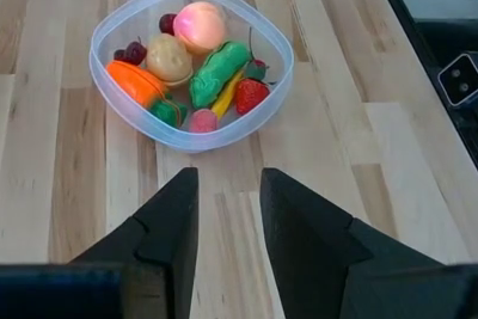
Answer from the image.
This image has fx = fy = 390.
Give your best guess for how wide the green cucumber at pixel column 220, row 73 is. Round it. 3 cm.
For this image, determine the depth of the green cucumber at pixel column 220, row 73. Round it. 36 cm.
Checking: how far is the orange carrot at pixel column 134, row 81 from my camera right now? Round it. 34 cm.
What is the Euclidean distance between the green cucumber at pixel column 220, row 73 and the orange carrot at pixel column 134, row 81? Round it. 8 cm.
